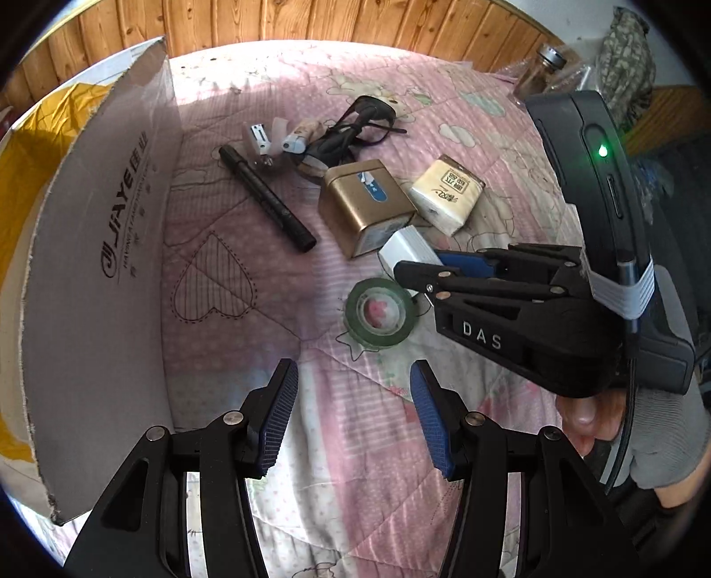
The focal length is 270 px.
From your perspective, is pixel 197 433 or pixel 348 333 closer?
pixel 197 433

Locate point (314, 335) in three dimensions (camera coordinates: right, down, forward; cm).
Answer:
(-2.4, 2.6, 17.5)

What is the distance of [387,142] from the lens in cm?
25.5

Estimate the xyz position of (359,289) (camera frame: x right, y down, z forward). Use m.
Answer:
(0.005, -0.004, 0.185)

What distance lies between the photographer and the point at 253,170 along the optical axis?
203 mm

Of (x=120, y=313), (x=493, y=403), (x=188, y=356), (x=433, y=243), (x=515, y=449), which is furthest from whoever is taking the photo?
(x=433, y=243)

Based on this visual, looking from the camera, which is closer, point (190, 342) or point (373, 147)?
point (190, 342)

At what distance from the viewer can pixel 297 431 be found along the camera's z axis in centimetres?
15.1

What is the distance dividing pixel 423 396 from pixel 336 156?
0.648ft

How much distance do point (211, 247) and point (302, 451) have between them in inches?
6.04

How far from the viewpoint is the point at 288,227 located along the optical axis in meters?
0.189

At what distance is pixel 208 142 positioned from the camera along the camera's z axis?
21.6 centimetres

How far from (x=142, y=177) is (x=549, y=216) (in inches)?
16.65

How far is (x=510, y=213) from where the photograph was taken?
0.258m

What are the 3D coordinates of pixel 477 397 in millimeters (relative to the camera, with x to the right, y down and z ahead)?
(93, 75, 179)

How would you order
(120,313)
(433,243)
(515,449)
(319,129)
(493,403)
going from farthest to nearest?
(319,129)
(433,243)
(493,403)
(120,313)
(515,449)

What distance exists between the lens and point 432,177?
21.5cm

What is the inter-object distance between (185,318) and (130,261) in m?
0.057

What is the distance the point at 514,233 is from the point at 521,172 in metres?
0.133

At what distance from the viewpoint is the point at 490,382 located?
0.608 feet

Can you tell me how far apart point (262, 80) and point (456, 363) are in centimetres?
39.6

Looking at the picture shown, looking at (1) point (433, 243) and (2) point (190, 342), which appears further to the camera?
(1) point (433, 243)

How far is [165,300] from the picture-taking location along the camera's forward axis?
162 mm
